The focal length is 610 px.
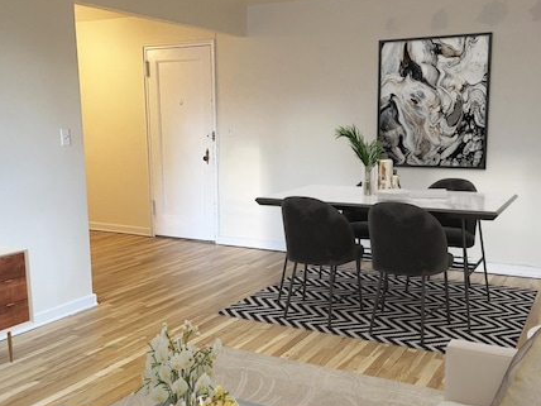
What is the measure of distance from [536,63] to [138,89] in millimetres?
4375

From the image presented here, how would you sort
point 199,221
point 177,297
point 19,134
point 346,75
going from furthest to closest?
1. point 199,221
2. point 346,75
3. point 177,297
4. point 19,134

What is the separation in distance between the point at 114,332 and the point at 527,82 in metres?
3.98

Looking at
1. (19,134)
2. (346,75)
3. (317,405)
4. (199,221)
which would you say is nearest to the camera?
(317,405)

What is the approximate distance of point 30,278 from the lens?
4041 millimetres

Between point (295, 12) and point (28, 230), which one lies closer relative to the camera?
point (28, 230)

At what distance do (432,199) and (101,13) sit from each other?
4140 mm

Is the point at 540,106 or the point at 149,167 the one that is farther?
the point at 149,167

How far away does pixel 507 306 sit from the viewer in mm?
4525

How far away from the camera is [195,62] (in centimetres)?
690

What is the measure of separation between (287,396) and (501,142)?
341 centimetres

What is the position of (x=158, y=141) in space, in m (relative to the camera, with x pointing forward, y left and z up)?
(7.26, 1.32, 0.73)

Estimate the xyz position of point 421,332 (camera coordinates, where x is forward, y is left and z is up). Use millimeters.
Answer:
(3908, -985, -842)

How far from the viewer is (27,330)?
4160 mm

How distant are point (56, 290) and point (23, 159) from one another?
0.98m

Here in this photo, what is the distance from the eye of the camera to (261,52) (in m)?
6.53

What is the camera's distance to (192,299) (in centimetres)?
487

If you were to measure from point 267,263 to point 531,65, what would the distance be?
300 centimetres

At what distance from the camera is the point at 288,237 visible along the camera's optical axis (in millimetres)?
4367

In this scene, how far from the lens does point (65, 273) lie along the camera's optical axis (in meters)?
4.51

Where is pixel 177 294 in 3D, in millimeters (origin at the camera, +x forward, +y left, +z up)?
(5014, 770, -757)

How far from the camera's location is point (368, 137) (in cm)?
604

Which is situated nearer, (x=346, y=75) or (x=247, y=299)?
(x=247, y=299)
